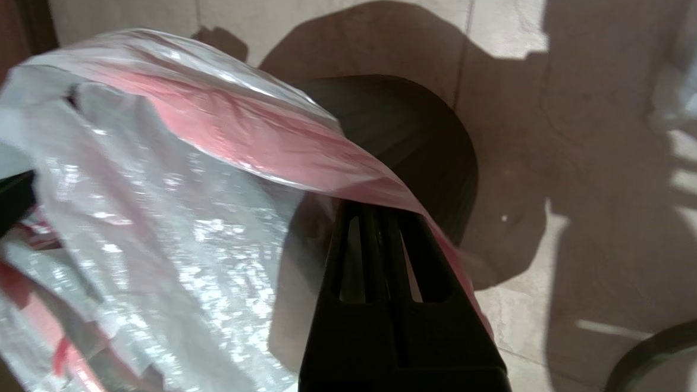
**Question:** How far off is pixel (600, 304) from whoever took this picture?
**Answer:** 34.1 cm

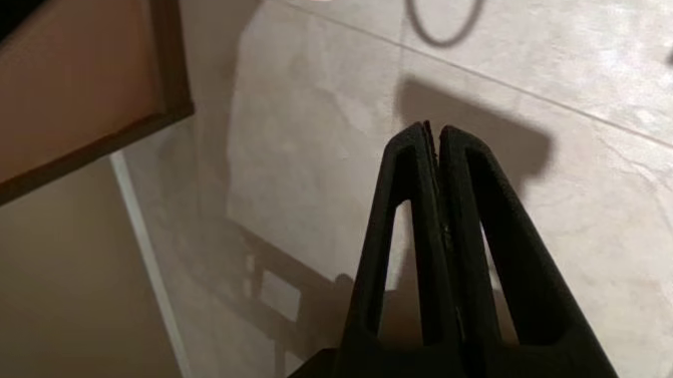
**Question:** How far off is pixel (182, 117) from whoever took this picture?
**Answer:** 82.8 cm

